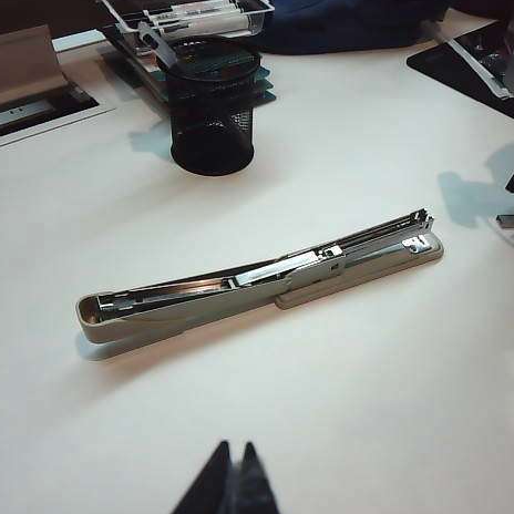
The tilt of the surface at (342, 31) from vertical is 18°.
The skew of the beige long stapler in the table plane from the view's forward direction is 65°.
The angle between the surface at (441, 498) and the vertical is 90°.
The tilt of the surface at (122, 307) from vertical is 79°.
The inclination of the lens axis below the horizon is 46°.
